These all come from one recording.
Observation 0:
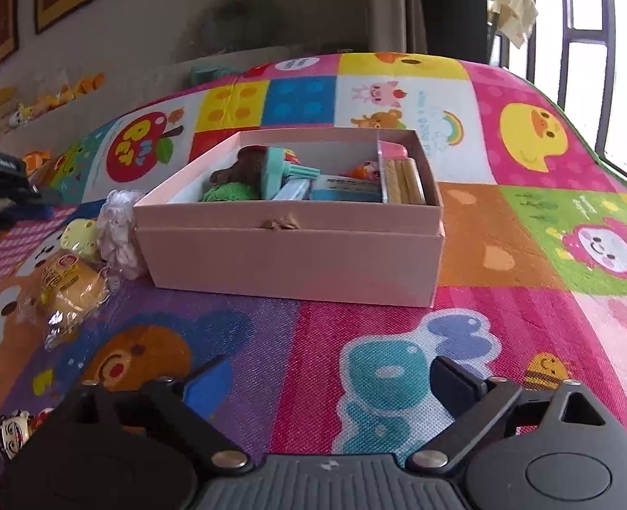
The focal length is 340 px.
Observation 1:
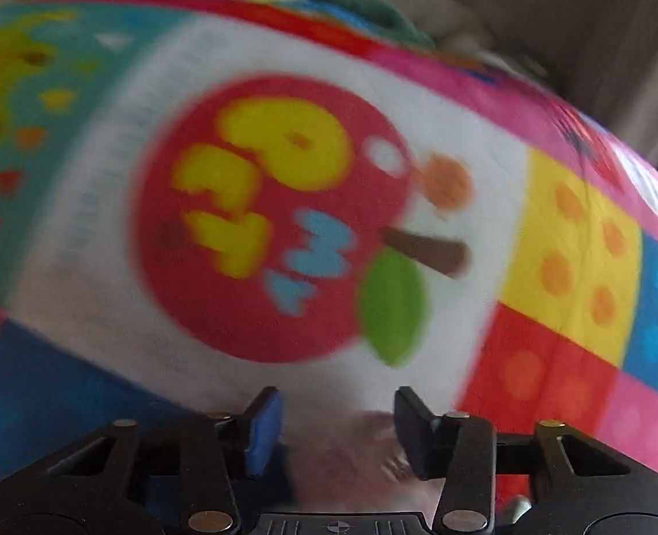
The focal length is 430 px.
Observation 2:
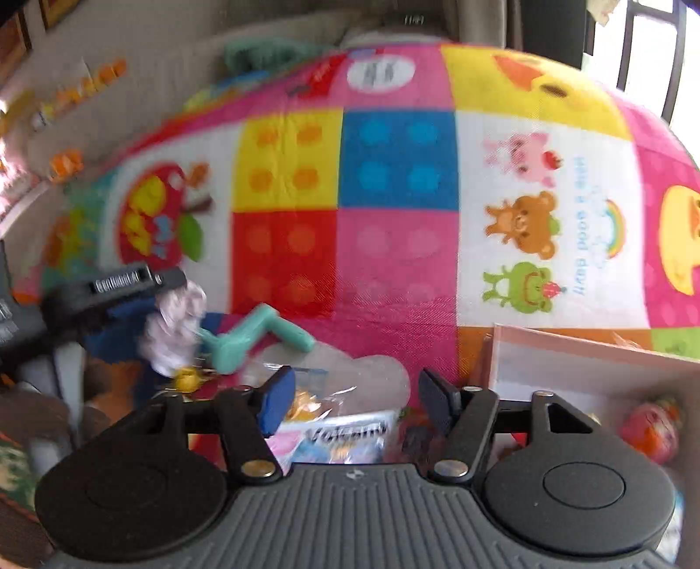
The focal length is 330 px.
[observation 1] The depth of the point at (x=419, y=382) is 17.3 cm.
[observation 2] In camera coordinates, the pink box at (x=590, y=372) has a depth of 16.0 cm.
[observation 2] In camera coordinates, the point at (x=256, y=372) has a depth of 23.6 cm.
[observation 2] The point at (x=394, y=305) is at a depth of 25.8 cm.
